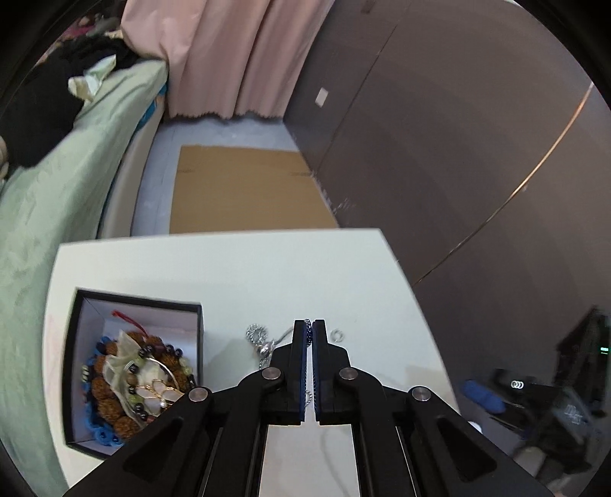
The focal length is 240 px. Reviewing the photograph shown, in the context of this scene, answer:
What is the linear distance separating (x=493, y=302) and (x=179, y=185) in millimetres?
1121

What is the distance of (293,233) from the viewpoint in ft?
0.906

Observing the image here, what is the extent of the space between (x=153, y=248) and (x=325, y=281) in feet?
0.608

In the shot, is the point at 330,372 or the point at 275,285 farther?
the point at 275,285

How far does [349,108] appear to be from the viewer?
820 millimetres

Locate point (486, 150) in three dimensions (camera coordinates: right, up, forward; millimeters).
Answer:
(438, 283, 398)

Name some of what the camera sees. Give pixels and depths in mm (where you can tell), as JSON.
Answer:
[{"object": "white table", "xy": [236, 275], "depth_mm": 222}, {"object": "small ring", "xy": [337, 335]}, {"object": "pink curtain", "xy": [230, 57]}, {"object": "dark wardrobe", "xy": [459, 153], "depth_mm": 470}, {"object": "open black box", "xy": [78, 345]}, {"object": "thin silver bead chain", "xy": [256, 333]}]

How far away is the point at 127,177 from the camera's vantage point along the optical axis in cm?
46.4

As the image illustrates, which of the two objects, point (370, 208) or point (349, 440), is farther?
point (370, 208)

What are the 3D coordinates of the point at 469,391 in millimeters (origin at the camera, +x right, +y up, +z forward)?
(165, -128, 172)

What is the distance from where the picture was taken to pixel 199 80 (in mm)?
842

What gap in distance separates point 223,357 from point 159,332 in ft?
0.189

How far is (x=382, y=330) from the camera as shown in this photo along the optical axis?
0.243 meters

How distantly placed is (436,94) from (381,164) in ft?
1.061

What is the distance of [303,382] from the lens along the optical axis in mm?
76

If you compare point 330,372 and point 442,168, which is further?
point 442,168

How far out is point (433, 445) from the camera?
4.1cm

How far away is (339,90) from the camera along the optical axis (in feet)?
2.805
